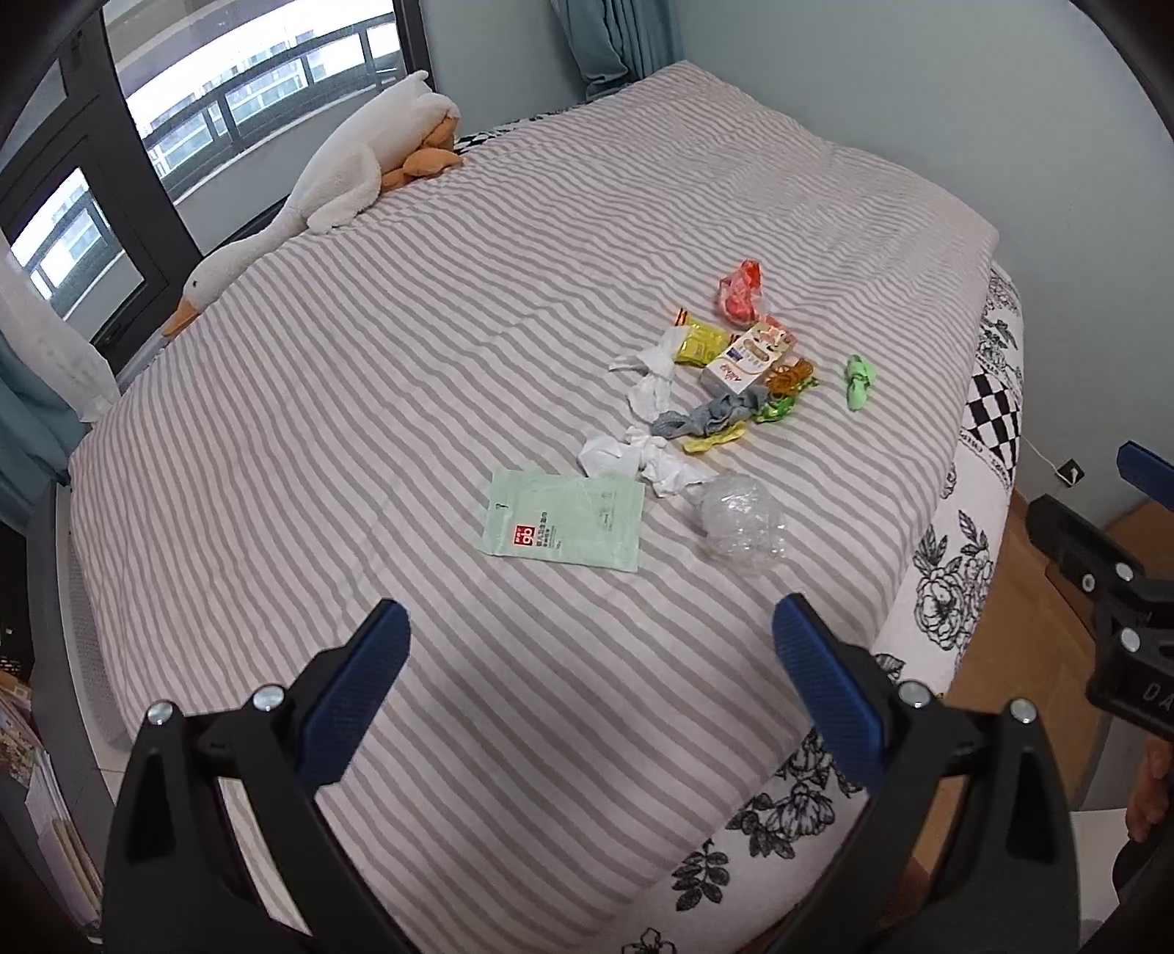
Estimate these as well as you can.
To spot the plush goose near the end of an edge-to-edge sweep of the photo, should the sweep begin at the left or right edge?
right

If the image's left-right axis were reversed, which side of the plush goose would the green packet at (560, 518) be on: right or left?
left

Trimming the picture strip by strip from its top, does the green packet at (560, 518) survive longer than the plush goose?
yes

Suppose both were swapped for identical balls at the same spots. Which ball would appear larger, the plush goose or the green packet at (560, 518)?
the green packet

